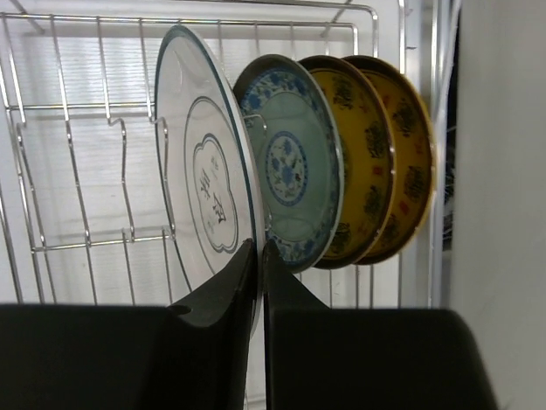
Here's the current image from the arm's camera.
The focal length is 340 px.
- If I drew a straight line from the white plate located at (x=203, y=174) to the teal plate located at (x=292, y=170), how long would it be? Give it in millimetres. A rough figure will do. Write numbers in words.
- Sixty-eight millimetres
- Check whether the distance from the camera to the teal plate located at (x=292, y=170) exceeds 100 millimetres.
- Yes
- Estimate how far from the lens the white plate located at (x=203, y=174) is. Give it in millimetres. A rough figure will do. Write numbers in words.
- Two hundred millimetres
- Tell me how far into the scene pixel (x=3, y=184) sits, measured from the camera. Give it in millimetres. A rough figure will do. Write numbers in words.
- Two hundred seventy-nine millimetres
- how about pixel (x=71, y=99), is it farther than 100 millimetres from the camera
- Yes
